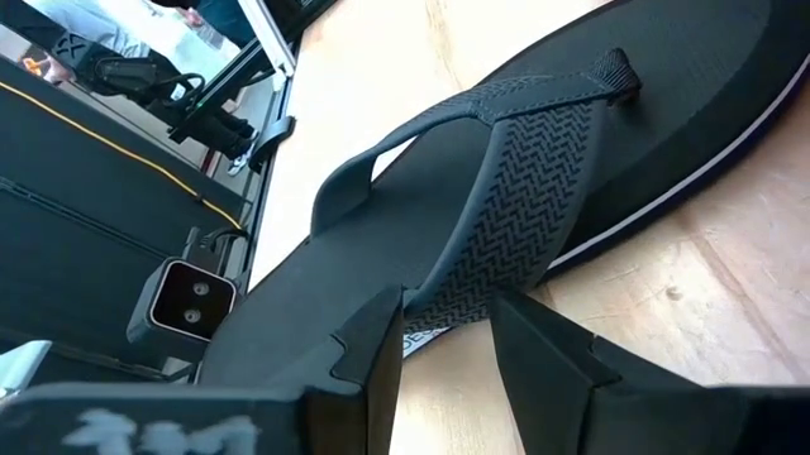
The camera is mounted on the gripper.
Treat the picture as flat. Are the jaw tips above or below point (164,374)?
above
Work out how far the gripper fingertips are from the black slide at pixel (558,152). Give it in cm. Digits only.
5.0
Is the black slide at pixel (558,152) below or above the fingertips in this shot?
above
